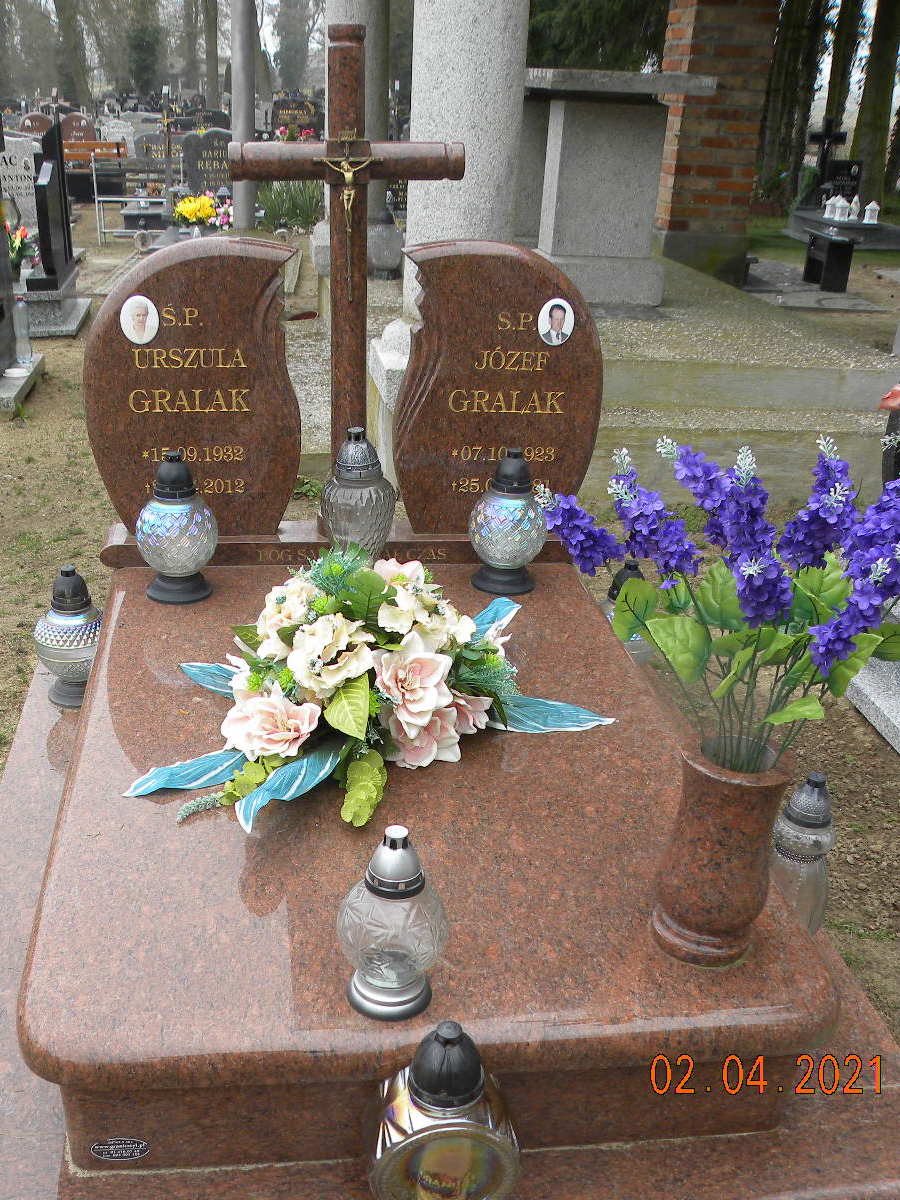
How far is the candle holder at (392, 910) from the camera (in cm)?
153.6
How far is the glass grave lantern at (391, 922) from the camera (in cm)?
153.6
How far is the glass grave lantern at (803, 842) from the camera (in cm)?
193.3
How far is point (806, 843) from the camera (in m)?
1.883
